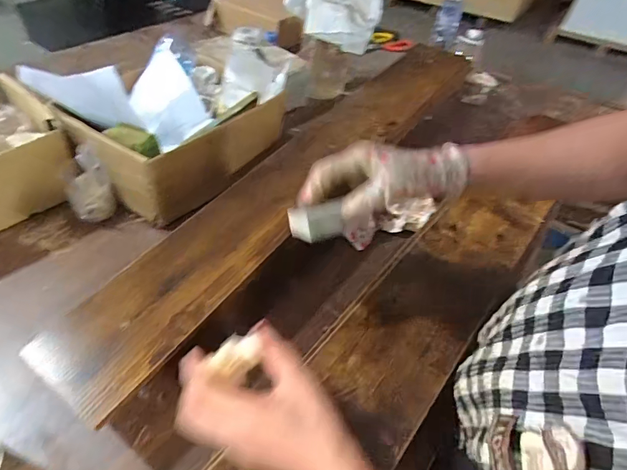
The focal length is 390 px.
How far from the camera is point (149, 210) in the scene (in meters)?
0.585

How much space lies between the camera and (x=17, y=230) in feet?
1.747

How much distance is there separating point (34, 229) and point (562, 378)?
0.648 meters

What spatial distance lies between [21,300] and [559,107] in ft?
3.885

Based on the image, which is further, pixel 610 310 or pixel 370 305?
pixel 370 305

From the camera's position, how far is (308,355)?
0.415 metres

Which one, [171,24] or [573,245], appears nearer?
[573,245]

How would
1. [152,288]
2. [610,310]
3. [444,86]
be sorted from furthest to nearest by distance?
[444,86] → [152,288] → [610,310]

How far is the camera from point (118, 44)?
1108 millimetres

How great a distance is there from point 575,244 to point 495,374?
0.111 meters

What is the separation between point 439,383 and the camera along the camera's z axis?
41.3cm

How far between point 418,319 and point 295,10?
728 millimetres

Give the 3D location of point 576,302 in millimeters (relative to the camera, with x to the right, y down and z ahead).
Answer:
(155, 41, 248)

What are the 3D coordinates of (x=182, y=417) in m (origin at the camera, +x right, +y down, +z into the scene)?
(-0.106, 0.146, 0.298)

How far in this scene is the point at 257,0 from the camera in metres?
1.111

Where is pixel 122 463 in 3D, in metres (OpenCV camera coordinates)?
(-0.193, 0.231, 0.367)

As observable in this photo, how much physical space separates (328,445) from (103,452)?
252 millimetres

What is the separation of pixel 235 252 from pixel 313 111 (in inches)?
22.60

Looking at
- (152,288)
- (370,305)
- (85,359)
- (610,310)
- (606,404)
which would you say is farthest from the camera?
(370,305)

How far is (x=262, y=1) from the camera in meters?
1.107

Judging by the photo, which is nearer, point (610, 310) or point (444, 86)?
point (610, 310)

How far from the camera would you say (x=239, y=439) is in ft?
0.933

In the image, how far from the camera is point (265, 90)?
65.7cm
